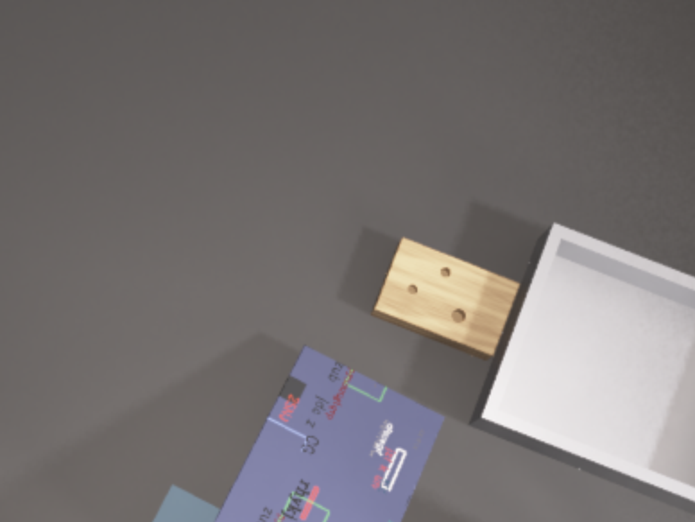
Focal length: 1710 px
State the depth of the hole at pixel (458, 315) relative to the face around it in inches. 0.4
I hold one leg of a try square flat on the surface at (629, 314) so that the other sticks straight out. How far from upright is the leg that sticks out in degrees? 0
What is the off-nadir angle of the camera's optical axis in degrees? 13
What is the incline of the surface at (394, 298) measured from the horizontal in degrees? 0
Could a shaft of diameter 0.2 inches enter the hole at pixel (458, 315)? yes
